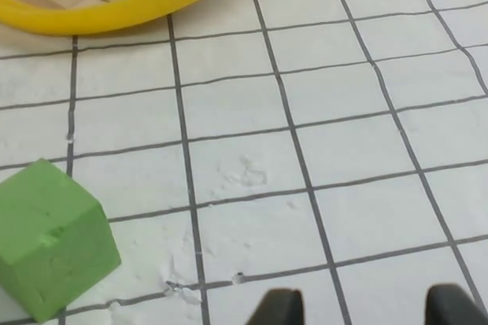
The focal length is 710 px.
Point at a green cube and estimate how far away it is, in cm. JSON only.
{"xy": [33, 223], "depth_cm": 23.2}
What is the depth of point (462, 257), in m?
0.269
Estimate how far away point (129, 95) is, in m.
0.336
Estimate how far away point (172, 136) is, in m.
0.316
